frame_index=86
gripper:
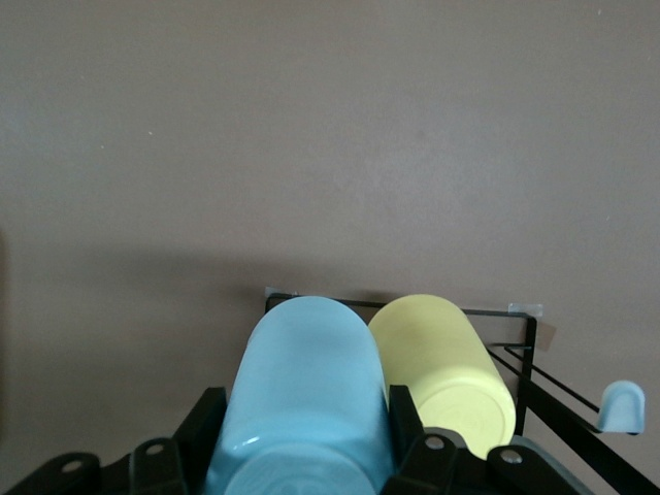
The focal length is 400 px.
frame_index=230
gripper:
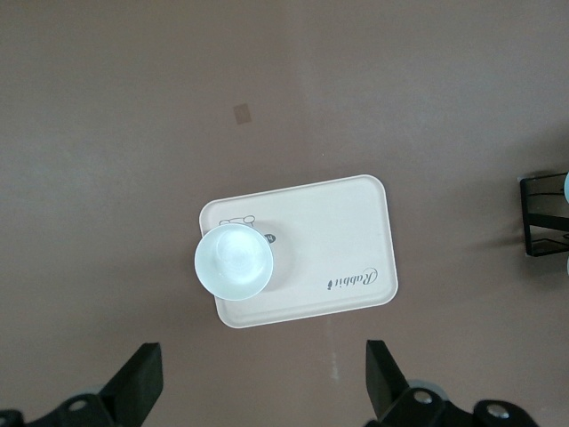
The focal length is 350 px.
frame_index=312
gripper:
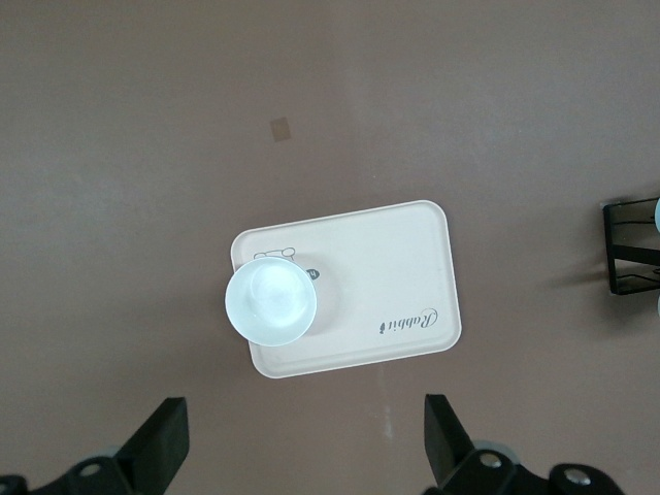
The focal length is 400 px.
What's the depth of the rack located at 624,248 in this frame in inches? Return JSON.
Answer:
{"result_in": 21.1}
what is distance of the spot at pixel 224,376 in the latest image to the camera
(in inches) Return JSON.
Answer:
{"result_in": 23.3}
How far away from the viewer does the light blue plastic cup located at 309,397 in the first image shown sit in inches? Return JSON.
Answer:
{"result_in": 4.7}
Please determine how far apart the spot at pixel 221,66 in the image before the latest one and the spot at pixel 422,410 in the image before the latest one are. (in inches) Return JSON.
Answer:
{"result_in": 21.8}
